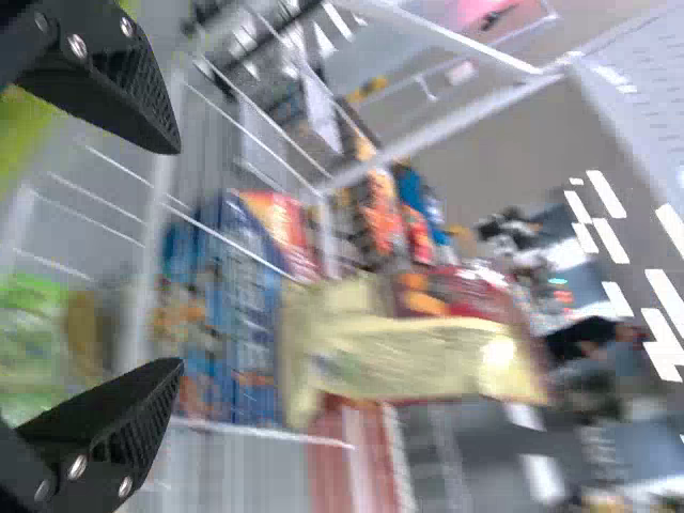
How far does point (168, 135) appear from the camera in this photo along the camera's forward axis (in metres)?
0.14

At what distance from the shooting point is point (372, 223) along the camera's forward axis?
1232mm

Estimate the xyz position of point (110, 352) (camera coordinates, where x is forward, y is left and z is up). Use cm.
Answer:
(44.5, 25.1, -10.5)

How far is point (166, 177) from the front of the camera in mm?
343

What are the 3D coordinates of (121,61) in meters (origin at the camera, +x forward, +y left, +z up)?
(0.113, 0.061, 0.053)

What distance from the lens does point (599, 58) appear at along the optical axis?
45.1 centimetres

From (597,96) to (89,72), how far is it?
1.568 ft

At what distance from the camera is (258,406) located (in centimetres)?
41.2

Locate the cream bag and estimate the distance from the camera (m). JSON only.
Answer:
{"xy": [428, 354], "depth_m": 0.357}

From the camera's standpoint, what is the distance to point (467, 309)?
0.39m

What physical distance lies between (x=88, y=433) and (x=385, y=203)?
4.337 ft

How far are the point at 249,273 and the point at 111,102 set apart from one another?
0.36 meters

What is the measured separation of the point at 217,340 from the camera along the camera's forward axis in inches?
16.89

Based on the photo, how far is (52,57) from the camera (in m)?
0.09

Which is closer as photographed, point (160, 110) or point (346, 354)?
point (160, 110)

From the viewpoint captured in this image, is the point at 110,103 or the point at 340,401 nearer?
the point at 110,103

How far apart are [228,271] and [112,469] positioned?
36.2 centimetres

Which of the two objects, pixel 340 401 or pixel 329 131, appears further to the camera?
pixel 329 131
